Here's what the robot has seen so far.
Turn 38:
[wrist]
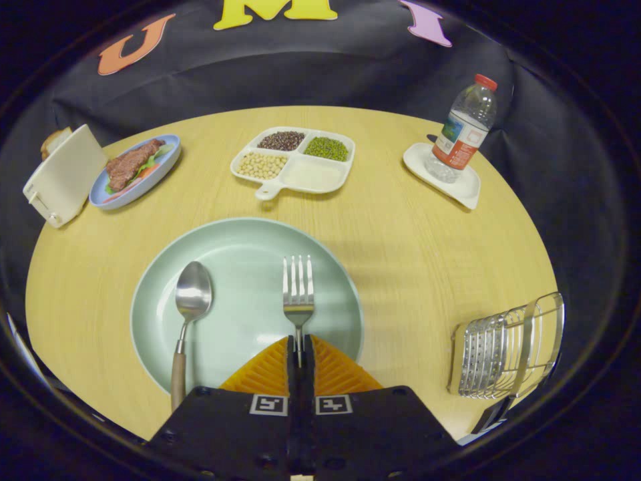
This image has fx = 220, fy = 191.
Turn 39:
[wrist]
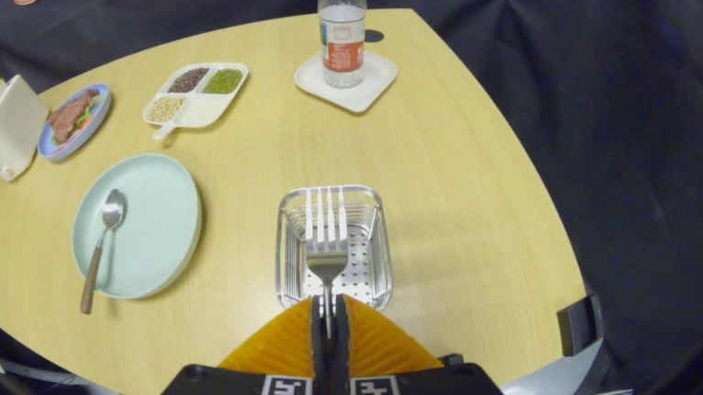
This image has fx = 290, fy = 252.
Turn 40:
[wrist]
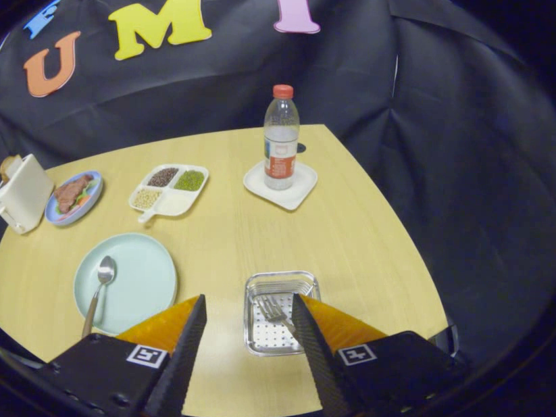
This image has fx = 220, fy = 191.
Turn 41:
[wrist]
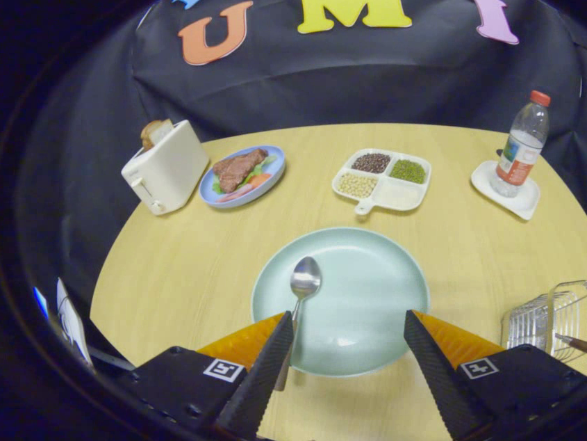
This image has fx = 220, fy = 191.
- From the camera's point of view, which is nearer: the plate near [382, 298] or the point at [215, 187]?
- That's the plate near [382, 298].
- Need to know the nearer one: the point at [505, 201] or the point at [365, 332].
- That would be the point at [365, 332].
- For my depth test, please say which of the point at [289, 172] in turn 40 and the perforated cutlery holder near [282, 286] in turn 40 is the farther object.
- The point at [289, 172] in turn 40 is the more distant one.
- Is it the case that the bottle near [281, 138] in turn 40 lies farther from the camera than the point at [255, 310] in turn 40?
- yes
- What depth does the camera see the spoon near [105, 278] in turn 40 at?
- That's 0.267 metres.
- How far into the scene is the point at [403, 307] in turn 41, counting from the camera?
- Estimated at 0.214 metres.
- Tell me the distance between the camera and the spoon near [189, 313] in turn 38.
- Approximately 0.157 metres.
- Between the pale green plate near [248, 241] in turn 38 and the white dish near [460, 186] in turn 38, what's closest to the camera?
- It looks like the pale green plate is nearer.
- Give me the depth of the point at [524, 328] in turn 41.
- It's 0.110 metres away.
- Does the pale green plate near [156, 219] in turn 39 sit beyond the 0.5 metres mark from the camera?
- no
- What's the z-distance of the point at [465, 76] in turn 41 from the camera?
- Maybe 0.406 metres.
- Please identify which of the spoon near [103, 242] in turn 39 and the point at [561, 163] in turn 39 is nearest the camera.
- It's the spoon near [103, 242] in turn 39.
